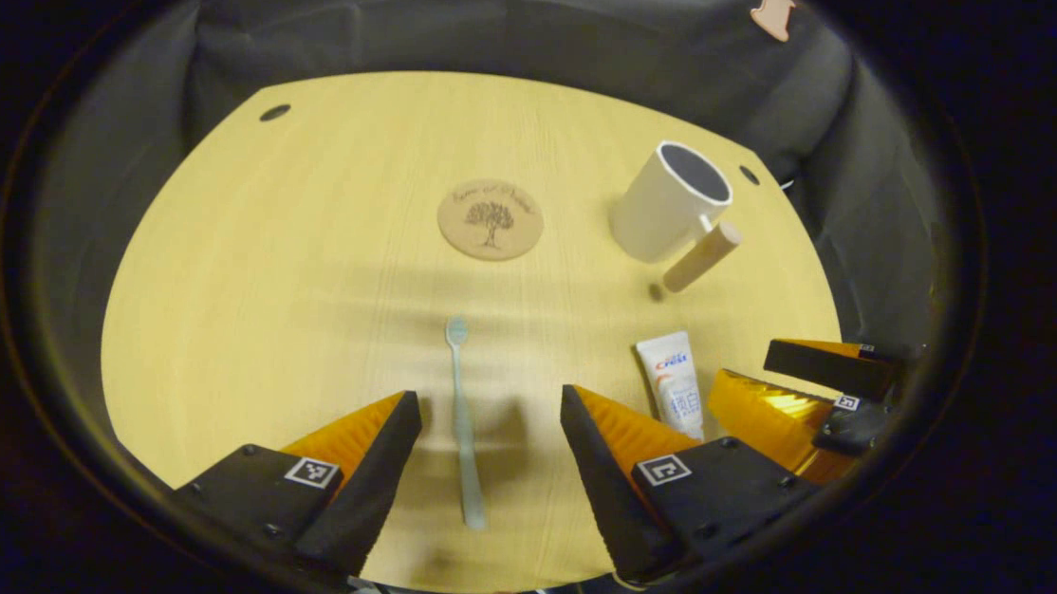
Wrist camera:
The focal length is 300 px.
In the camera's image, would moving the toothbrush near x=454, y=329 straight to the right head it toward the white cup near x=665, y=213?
yes

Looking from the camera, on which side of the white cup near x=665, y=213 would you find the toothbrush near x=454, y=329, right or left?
left

